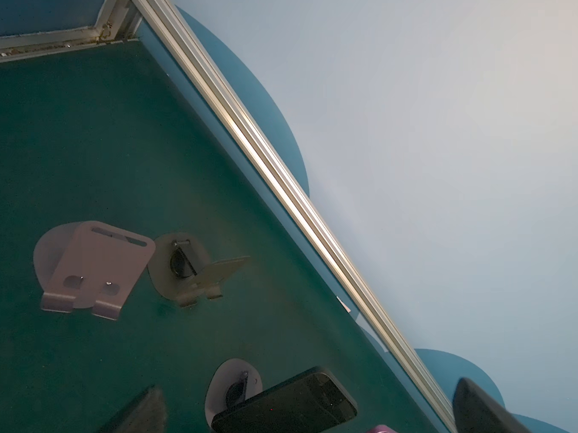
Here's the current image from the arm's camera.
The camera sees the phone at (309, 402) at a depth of 270 millimetres.
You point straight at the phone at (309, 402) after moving 4 millimetres to the right and 168 millimetres down.
